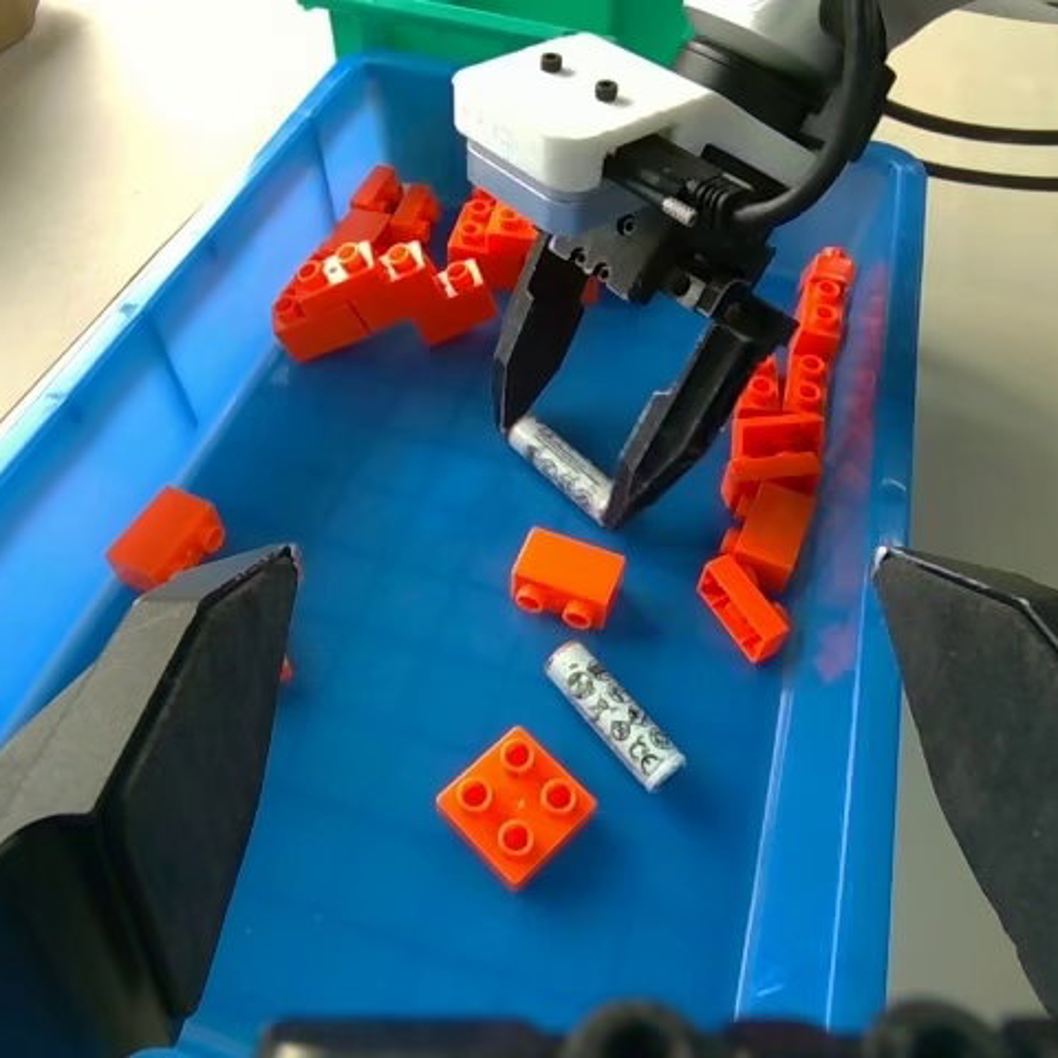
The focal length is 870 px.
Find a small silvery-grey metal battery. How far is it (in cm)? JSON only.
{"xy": [585, 682], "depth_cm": 23.2}
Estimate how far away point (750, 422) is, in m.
0.28
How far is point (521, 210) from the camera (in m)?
0.20
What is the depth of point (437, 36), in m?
0.34
